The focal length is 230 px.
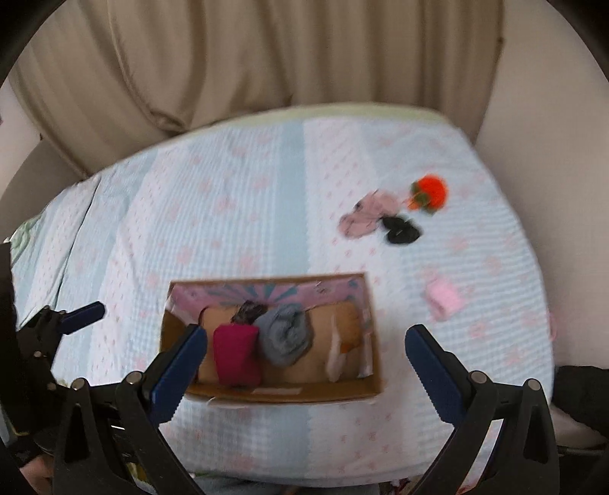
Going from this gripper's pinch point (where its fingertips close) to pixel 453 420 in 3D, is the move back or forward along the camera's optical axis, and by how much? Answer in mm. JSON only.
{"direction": "back", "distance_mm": 73}

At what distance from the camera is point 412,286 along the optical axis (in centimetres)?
38.3

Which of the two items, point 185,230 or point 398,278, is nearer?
point 398,278

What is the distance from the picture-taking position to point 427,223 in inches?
17.10

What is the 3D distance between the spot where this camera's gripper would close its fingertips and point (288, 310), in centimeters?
21.8

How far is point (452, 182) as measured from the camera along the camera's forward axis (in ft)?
1.555

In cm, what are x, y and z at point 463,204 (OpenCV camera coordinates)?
(37.2, -13.0, 44.2)

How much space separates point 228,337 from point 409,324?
28.9 cm

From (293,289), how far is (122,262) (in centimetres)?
49.4

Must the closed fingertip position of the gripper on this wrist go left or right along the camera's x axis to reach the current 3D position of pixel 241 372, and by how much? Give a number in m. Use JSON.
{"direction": "left", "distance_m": 0.090}

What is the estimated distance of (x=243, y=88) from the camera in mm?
631

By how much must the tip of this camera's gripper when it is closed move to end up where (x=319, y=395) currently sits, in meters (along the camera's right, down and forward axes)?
(0.018, 0.130, 0.126)

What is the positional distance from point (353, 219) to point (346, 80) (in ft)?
1.925

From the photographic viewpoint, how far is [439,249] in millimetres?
405

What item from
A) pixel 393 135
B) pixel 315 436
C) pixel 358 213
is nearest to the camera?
pixel 315 436

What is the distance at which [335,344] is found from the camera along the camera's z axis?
335 millimetres

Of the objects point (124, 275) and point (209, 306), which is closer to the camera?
point (209, 306)

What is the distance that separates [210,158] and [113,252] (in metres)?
0.405

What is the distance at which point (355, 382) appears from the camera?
0.974ft

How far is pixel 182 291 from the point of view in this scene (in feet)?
1.130

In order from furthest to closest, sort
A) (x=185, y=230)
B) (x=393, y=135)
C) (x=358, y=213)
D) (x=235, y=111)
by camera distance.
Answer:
(x=235, y=111) → (x=393, y=135) → (x=185, y=230) → (x=358, y=213)

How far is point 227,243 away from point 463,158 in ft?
2.189

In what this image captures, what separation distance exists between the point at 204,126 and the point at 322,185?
1.948ft

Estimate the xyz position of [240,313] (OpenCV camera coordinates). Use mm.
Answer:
(-105, 88, 368)

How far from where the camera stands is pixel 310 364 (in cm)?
34.2

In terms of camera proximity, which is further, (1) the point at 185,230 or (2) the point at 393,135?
(2) the point at 393,135

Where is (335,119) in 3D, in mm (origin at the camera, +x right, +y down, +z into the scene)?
(97, -432, 621)
